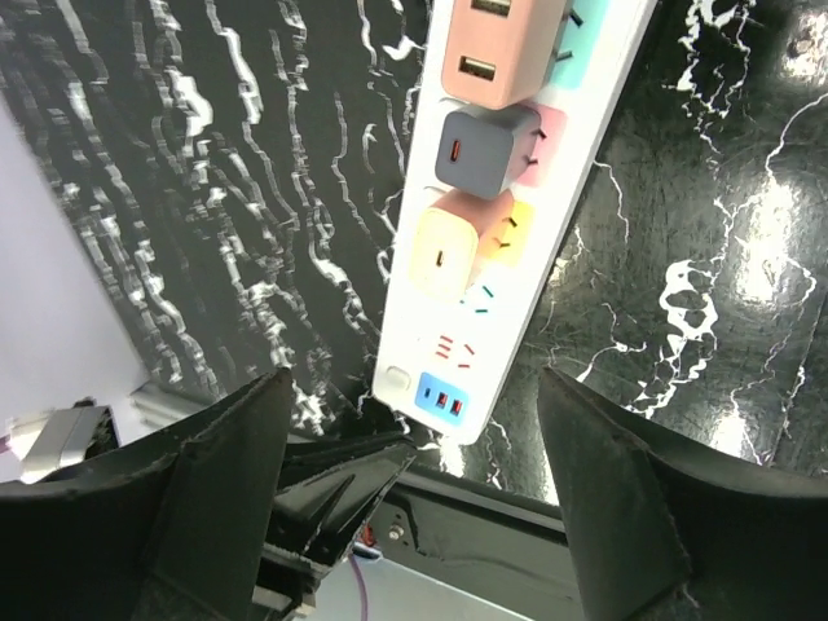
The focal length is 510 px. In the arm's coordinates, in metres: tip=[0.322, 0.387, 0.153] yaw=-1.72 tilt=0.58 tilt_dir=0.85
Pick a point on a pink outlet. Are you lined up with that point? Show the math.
Pink outlet: at (553, 119)
Where the gripper would land: (535, 240)
Gap right in the picture ≈ 0.002 m
Gap up in the picture ≈ 0.054 m
Picture right, in the arm's axes = (cos(yaw), sin(yaw)) = (cos(-1.72), sin(-1.72)) = (-0.149, -0.989)
Picture up, in the arm's axes = (-sin(yaw), cos(yaw)) = (0.989, -0.149)
Move = gap right × picture right + gap up × picture up = 0.002 × (-0.149, -0.989) + 0.054 × (0.989, -0.149) = (0.053, -0.010) m
Goal = tip + move = (0.322, 0.387) + (0.053, -0.010) = (0.375, 0.377) m
Length of the move = √(0.053² + (-0.010)²) = 0.054 m
Lined up (within 0.02 m)? 0.054 ≥ 0.02, so no
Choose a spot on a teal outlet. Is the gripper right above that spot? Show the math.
Teal outlet: at (578, 42)
Where the gripper would land: (535, 240)
Gap right in the picture ≈ 0.009 m
Gap up in the picture ≈ 0.081 m
Picture right, in the arm's axes = (cos(yaw), sin(yaw)) = (cos(-1.72), sin(-1.72)) = (-0.149, -0.989)
Picture up, in the arm's axes = (-sin(yaw), cos(yaw)) = (0.989, -0.149)
Move = gap right × picture right + gap up × picture up = 0.009 × (-0.149, -0.989) + 0.081 × (0.989, -0.149) = (0.079, -0.021) m
Goal = tip + move = (0.322, 0.387) + (0.079, -0.021) = (0.401, 0.366) m
Length of the move = √(0.079² + (-0.021)²) = 0.082 m
Lined up (within 0.02 m)? 0.082 ≥ 0.02, so no
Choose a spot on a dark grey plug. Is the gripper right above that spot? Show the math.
Dark grey plug: at (487, 145)
Where the gripper would land: (535, 240)
Gap right in the picture ≈ -0.011 m
Gap up in the picture ≈ 0.049 m
Picture right, in the arm's axes = (cos(yaw), sin(yaw)) = (cos(-1.72), sin(-1.72)) = (-0.149, -0.989)
Picture up, in the arm's axes = (-sin(yaw), cos(yaw)) = (0.989, -0.149)
Move = gap right × picture right + gap up × picture up = -0.011 × (-0.149, -0.989) + 0.049 × (0.989, -0.149) = (0.050, 0.004) m
Goal = tip + move = (0.322, 0.387) + (0.050, 0.004) = (0.372, 0.391) m
Length of the move = √(0.050² + 0.004²) = 0.050 m
Lined up (within 0.02 m)? 0.050 ≥ 0.02, so no
